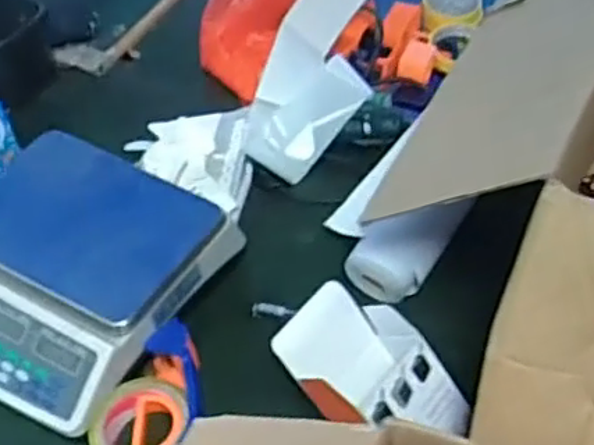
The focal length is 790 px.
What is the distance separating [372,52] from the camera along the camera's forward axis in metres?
1.132

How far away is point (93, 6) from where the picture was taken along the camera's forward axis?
145.3 cm

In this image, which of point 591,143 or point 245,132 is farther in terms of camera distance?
point 245,132

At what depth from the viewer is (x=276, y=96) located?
102.5cm

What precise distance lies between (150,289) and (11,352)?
0.157 meters

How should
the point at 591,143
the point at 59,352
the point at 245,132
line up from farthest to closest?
1. the point at 245,132
2. the point at 591,143
3. the point at 59,352

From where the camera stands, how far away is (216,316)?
0.927 m

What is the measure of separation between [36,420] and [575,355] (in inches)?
20.41

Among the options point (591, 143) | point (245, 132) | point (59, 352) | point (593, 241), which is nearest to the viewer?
point (593, 241)

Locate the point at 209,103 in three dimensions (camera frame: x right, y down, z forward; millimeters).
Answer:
(-121, -164, 1135)

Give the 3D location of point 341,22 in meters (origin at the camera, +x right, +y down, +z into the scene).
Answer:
(0.063, -0.272, 1.117)

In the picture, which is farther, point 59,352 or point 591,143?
point 591,143

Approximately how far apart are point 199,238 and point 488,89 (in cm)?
33.6

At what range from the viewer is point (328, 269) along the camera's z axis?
91.4 cm

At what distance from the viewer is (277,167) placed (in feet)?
3.293

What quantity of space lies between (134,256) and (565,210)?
437 millimetres

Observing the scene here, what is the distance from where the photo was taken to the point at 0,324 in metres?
0.817

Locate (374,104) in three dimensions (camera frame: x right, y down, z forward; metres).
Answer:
(0.101, -0.150, 1.033)

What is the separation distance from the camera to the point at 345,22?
3.672 feet

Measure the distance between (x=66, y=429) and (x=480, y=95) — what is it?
538mm

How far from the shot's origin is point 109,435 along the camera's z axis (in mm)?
774

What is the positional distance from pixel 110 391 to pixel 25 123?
0.492 m
